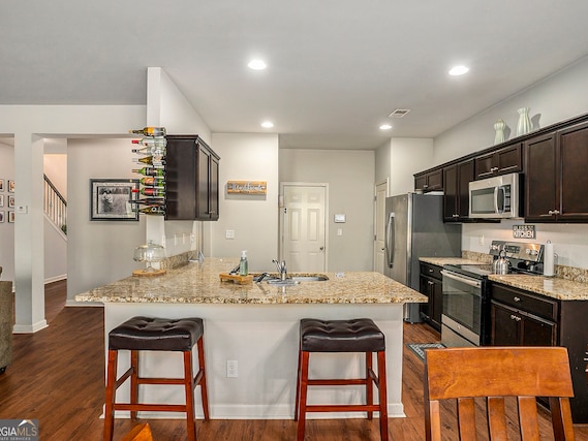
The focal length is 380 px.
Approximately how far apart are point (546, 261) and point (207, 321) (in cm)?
280

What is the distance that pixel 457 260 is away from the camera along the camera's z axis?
456cm

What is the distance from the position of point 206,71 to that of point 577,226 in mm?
3315

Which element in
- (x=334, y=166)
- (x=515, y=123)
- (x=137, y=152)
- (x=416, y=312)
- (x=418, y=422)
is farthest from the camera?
(x=334, y=166)

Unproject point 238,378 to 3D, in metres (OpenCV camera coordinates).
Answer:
(-0.37, 1.06, 2.53)

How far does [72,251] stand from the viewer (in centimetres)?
570

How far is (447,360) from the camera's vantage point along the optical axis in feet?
3.41

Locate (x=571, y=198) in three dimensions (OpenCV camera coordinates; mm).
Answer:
(1997, -156, 2651)

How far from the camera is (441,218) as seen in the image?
4783 mm

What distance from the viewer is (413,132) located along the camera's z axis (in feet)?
17.6

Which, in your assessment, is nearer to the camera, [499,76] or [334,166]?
[499,76]

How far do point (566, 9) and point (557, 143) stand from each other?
3.12 ft

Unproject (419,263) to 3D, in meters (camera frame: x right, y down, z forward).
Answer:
(1.60, 0.55, 4.76)

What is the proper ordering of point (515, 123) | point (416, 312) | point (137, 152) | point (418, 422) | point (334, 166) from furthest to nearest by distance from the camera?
point (334, 166), point (416, 312), point (515, 123), point (137, 152), point (418, 422)

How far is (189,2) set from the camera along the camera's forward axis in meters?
2.23

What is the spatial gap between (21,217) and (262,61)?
11.1 feet

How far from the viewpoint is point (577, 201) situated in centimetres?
261

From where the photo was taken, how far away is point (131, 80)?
345 centimetres

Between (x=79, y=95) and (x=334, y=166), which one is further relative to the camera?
(x=334, y=166)

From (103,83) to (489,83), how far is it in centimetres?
356

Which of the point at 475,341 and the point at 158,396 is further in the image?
the point at 475,341

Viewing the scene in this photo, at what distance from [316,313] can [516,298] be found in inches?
62.9

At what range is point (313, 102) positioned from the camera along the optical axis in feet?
13.3
